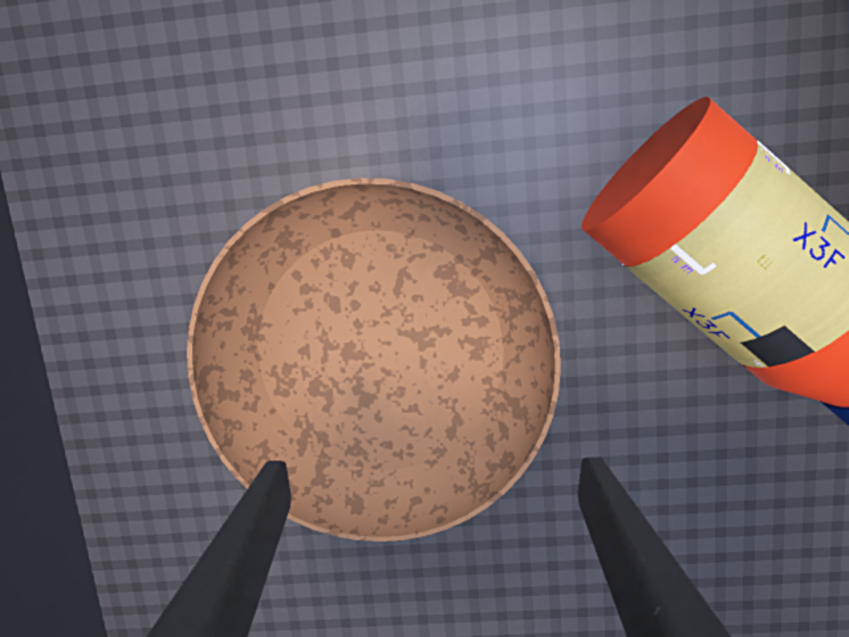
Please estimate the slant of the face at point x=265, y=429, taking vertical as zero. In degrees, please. 46
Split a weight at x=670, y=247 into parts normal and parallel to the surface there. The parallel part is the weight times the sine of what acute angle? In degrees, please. 41
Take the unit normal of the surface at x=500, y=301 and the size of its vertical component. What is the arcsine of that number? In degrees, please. 49
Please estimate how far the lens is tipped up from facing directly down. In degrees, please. 11
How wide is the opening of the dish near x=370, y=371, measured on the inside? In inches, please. 4
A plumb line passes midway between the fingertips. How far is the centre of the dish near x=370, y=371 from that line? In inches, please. 1
